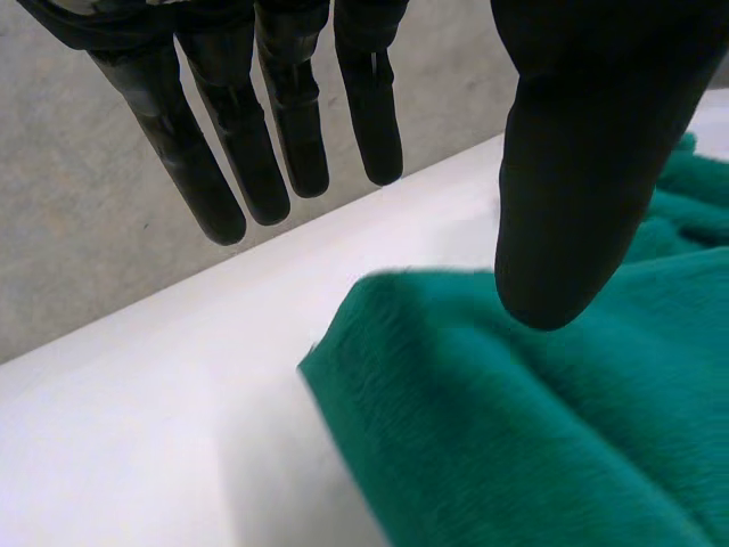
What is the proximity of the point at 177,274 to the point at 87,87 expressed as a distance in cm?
28.0

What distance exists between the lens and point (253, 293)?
567mm

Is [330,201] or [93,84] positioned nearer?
[93,84]

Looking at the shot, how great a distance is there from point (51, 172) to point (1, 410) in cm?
30.6

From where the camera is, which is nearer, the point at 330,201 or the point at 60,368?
the point at 60,368

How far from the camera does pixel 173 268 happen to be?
69.1 cm

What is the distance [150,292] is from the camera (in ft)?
2.25

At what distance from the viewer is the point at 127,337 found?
0.57 metres

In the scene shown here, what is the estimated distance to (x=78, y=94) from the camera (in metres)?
0.58

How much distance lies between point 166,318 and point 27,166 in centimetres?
26.9

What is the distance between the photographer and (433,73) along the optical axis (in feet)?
2.60

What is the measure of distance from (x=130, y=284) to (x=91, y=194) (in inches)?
5.49

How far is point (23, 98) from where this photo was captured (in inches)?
22.09

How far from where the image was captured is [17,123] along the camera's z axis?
0.57 m

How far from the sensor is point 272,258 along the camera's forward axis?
65.7 cm

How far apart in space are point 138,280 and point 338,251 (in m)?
0.32

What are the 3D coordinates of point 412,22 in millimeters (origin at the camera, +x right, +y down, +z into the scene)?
(80, -433, 753)

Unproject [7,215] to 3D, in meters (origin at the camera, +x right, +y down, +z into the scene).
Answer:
(-0.474, -0.081, 0.586)

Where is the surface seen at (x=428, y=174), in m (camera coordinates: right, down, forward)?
(0.111, -0.179, 0.782)

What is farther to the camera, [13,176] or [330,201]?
[330,201]

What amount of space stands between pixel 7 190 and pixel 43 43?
0.632 feet
